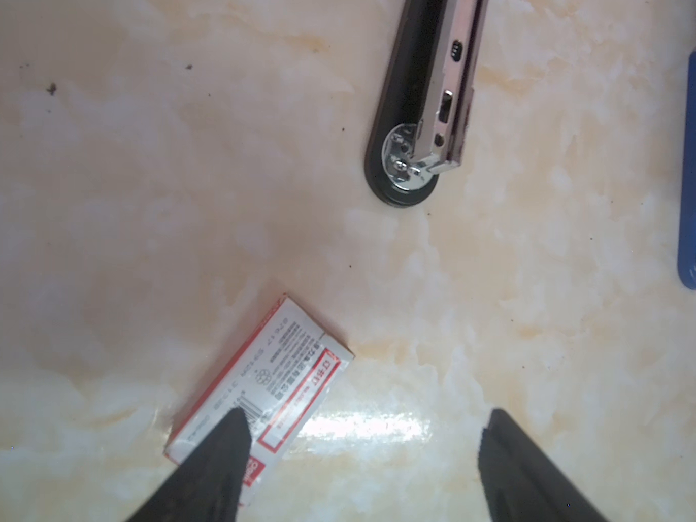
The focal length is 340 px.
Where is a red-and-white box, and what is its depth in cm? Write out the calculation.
Position in the image: (279, 378)
Endpoints: (221, 371), (300, 432)
Apparent span = sqrt((300 - 221)**2 + (432 - 371)**2) = 100 px
Actual span ~ 4.1 cm
Depth = focal length * actual span / apparent span = 340 * 4.1 / 100 = 13.9 cm
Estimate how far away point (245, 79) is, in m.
0.143
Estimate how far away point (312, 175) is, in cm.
15.3
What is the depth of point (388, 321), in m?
0.167
